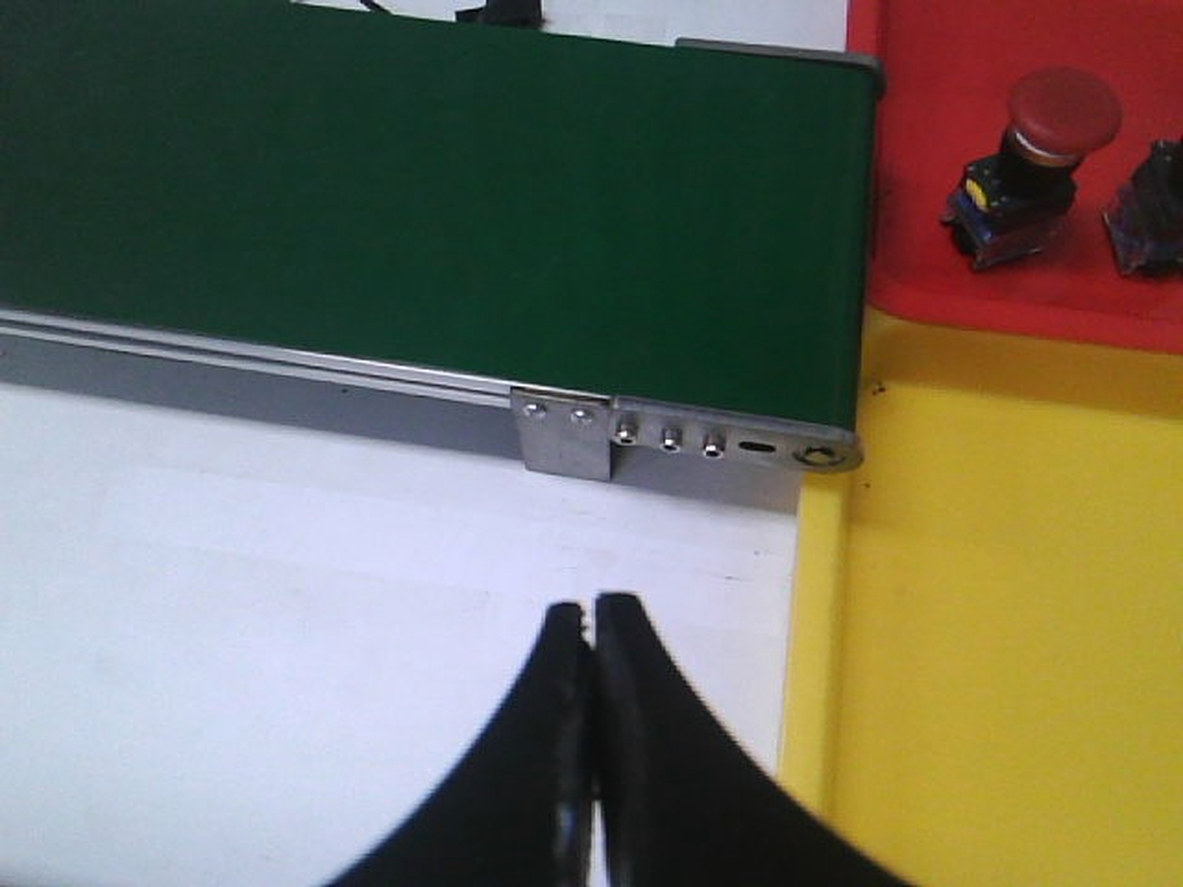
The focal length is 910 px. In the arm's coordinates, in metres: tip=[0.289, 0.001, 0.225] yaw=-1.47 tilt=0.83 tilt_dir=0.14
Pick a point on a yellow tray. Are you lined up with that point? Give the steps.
Yellow tray: pixel (1000, 612)
Spot straight below the gripper: (633, 805)
Error right in the picture ≈ 0.130 m
Error up in the picture ≈ 0.061 m
Picture right, in the arm's axes = (cos(yaw), sin(yaw)) = (cos(-1.47), sin(-1.47)) = (0.101, -0.995)
Picture up, in the arm's axes = (-sin(yaw), cos(yaw)) = (0.995, 0.101)
Move = error right × picture right + error up × picture up = 0.130 × (0.101, -0.995) + 0.061 × (0.995, 0.101) = (0.074, -0.123) m
Goal = tip + move = (0.289, 0.001) + (0.074, -0.123) = (0.363, -0.122) m
Distance to move = √(0.074² + (-0.123)²) = 0.144 m
Lined up (within 0.02 m)? 0.144 ≥ 0.02, so no
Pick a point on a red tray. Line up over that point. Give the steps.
Red tray: pixel (923, 239)
Spot straight below the gripper: (633, 805)
Error right in the picture ≈ 0.129 m
Error up in the picture ≈ 0.218 m
Picture right, in the arm's axes = (cos(yaw), sin(yaw)) = (cos(-1.47), sin(-1.47)) = (0.101, -0.995)
Picture up, in the arm's axes = (-sin(yaw), cos(yaw)) = (0.995, 0.101)
Move = error right × picture right + error up × picture up = 0.129 × (0.101, -0.995) + 0.218 × (0.995, 0.101) = (0.230, -0.106) m
Goal = tip + move = (0.289, 0.001) + (0.230, -0.106) = (0.519, -0.105) m
Distance to move = √(0.230² + (-0.106)²) = 0.253 m
Lined up before the move (within 0.02 m)? 0.253 ≥ 0.02, so no
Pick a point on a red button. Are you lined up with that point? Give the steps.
Red button: pixel (1058, 109)
Spot straight below the gripper: (633, 805)
Error right in the picture ≈ 0.153 m
Error up in the picture ≈ 0.212 m
Picture right, in the arm's axes = (cos(yaw), sin(yaw)) = (cos(-1.47), sin(-1.47)) = (0.101, -0.995)
Picture up, in the arm's axes = (-sin(yaw), cos(yaw)) = (0.995, 0.101)
Move = error right × picture right + error up × picture up = 0.153 × (0.101, -0.995) + 0.212 × (0.995, 0.101) = (0.226, -0.131) m
Goal = tip + move = (0.289, 0.001) + (0.226, -0.131) = (0.515, -0.130) m
Distance to move = √(0.226² + (-0.131)²) = 0.261 m
Lined up (within 0.02 m)? 0.261 ≥ 0.02, so no
